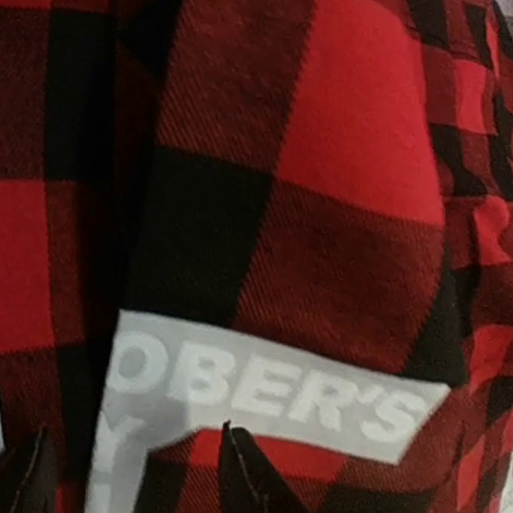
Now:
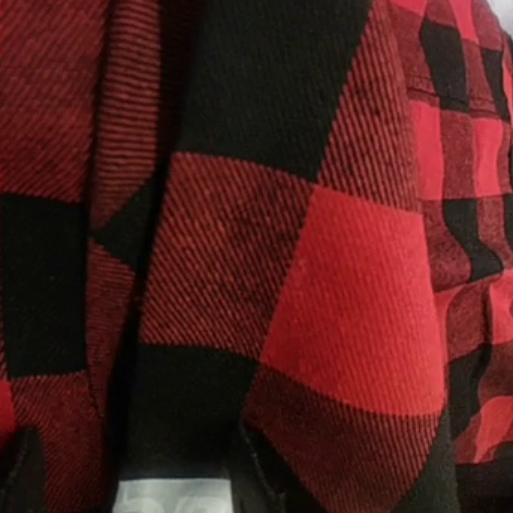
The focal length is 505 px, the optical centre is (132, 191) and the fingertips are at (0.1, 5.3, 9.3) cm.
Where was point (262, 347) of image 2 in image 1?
[278, 158]
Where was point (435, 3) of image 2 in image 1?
out of view
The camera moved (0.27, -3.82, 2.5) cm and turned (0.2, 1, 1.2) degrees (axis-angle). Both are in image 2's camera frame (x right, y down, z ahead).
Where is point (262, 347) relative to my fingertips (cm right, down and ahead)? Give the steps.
Match in image 1: (278, 158)
Lens distortion: large, but it has little effect on this depth
With the camera's turn undone = (278, 158) rotated by (-0.2, -1, -1.2) degrees = (268, 157)
Disparity in y = 157 - 347 = -190 px
Pixels from centre = 157 - 191 = -34 px
Depth = (focal length · move down - pixels from centre · move ahead) / disparity = (505 · (-3.82) - (-34) · 2.5) / (-190) = (-1929.1 - (-85)) / (-190) = -1844.1 / (-190) = 9.7 cm
Right of the camera ≈ 2.6 cm
Down from the camera ≈ 3.2 cm
From the fingertips = (right, down, depth) - fingertips = (2.6, 3.2, 9.7) - (0.1, 5.3, 9.3) = (2.5, -2.1, 0.4) cm
Between the fingers? maybe
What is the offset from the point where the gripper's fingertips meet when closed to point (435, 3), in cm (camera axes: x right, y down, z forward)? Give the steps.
Match in image 1: out of view, so can't triangulate
Depth ≈ 18.9 cm
Right of the camera ≈ 13.7 cm
Down from the camera ≈ -8.5 cm
From the fingertips = (right, down, depth) - fingertips = (13.7, -8.5, 18.9) - (0.1, 5.3, 9.3) = (13.6, -13.8, 9.6) cm
Between the fingers? no
